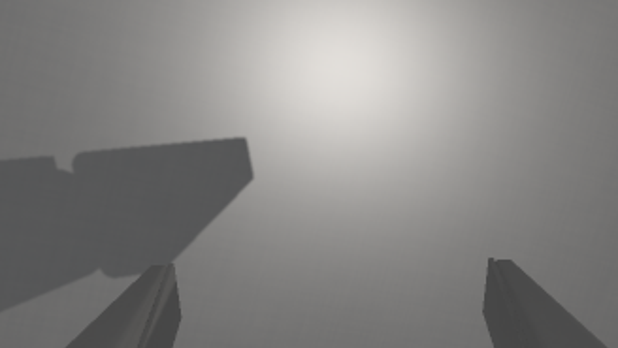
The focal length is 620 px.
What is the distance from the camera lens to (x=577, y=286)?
0.27 m

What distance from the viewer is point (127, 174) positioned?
0.21m

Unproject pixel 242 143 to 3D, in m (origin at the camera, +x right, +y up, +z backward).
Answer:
(-0.023, 0.011, -0.215)

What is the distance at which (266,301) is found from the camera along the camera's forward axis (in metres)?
0.23

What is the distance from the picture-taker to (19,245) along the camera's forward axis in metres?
0.20

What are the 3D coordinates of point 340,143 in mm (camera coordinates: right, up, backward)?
(11, 11, -225)

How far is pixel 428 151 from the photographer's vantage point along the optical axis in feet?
0.77

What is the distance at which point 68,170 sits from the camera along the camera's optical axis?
202 millimetres

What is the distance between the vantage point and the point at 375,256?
9.43 inches

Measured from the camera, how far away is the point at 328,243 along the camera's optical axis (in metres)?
0.23

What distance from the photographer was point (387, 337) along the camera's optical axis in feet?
0.82
